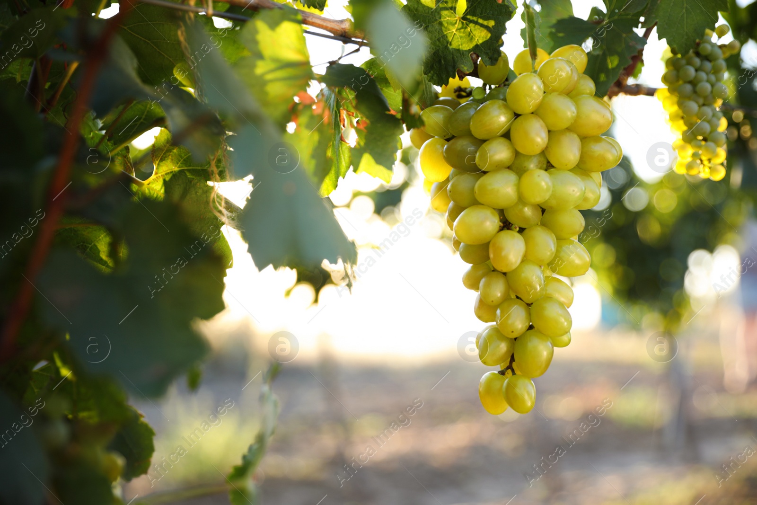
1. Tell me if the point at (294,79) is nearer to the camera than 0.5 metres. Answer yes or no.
yes
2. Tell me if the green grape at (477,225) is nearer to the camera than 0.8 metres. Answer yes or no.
yes
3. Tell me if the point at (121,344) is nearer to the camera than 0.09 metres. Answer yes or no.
no
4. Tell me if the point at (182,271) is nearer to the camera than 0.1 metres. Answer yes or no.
no
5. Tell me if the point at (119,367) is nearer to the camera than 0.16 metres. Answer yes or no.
no
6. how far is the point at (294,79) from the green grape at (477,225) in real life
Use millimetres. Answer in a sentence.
The straight-line distance between the green grape at (477,225) and the point at (294,79) is 121 millimetres.
